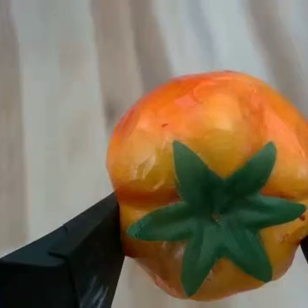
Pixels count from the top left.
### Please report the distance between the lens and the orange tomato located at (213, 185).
It's about 7.3 centimetres away.

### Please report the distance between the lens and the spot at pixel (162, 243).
It's about 7.8 centimetres away.

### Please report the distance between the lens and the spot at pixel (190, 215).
It's about 7.5 centimetres away.

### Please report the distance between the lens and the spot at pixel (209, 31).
It's about 30.1 centimetres away.

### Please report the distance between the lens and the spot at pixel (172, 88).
It's about 8.6 centimetres away.

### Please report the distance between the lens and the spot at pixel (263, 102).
It's about 7.9 centimetres away.

